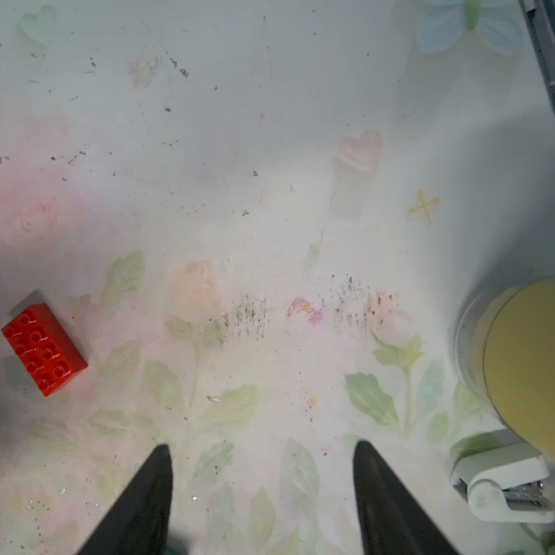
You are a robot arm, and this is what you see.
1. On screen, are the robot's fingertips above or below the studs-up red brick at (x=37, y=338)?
Below
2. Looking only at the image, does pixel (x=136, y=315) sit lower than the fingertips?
No
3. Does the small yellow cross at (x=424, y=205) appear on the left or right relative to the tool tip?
Right
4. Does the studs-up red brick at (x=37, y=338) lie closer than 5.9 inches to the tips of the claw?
No
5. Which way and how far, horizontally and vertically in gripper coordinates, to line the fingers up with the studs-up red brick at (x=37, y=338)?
0.178 metres to the left; 0.089 metres down
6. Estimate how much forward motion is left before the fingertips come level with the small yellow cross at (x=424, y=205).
About 0.210 metres
